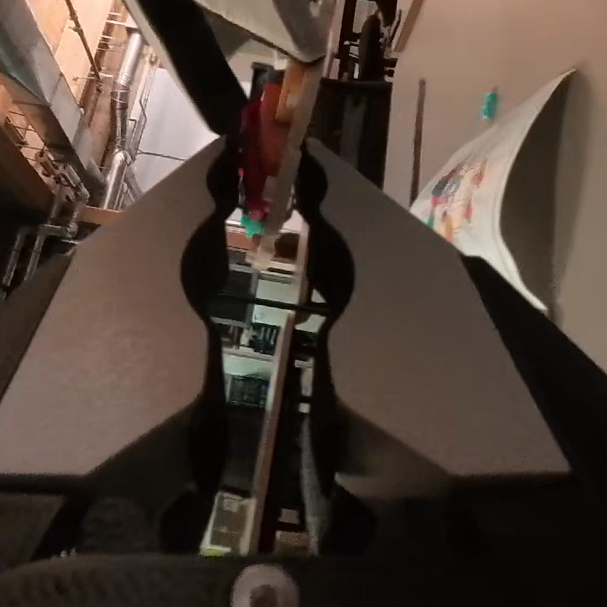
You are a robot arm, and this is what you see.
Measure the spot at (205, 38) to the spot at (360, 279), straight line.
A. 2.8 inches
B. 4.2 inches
B
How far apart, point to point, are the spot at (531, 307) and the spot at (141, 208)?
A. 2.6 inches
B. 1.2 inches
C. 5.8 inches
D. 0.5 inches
A
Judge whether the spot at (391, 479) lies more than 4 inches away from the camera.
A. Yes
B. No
B
